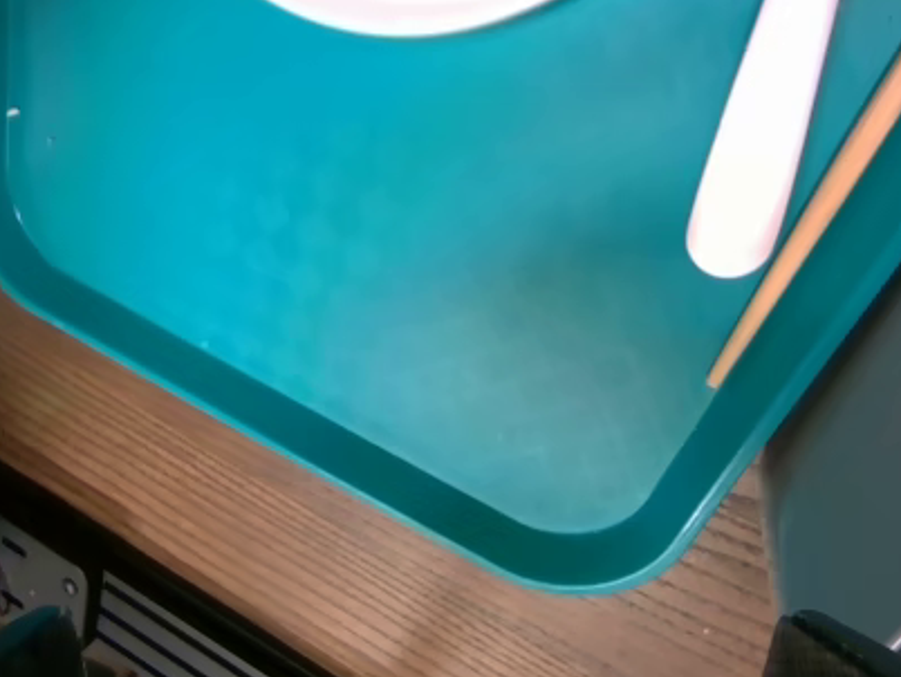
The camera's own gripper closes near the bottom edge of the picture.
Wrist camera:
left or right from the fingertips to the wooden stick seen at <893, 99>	right
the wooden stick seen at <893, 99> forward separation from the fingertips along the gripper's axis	10.6 cm
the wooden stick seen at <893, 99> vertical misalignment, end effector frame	up by 6.1 cm
